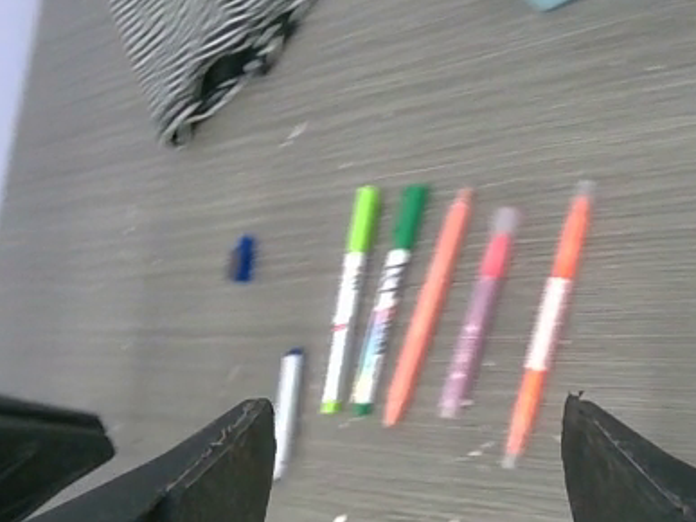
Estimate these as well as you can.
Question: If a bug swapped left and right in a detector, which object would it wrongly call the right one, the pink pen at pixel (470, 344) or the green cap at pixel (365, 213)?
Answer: the green cap

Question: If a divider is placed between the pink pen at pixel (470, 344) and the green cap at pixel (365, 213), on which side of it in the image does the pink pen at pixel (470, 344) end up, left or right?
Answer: right

